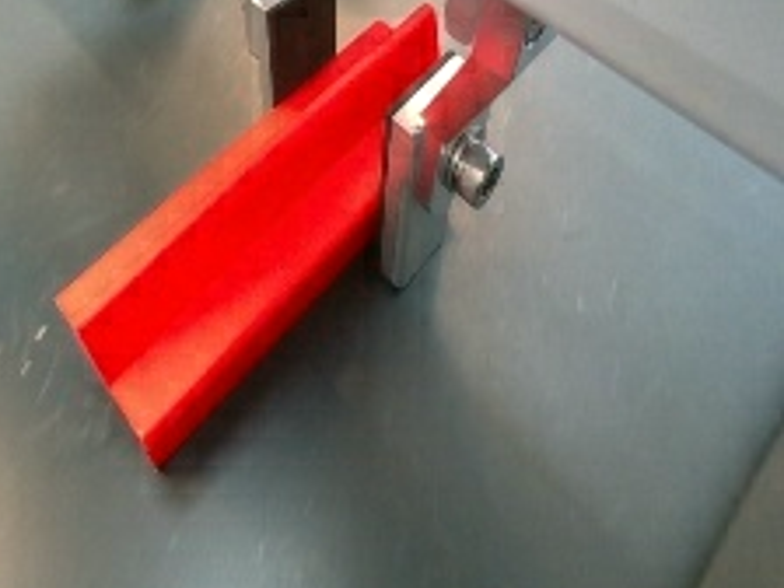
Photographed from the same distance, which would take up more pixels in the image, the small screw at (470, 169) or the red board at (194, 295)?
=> the red board
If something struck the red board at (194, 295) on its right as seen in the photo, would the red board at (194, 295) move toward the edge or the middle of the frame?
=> the edge
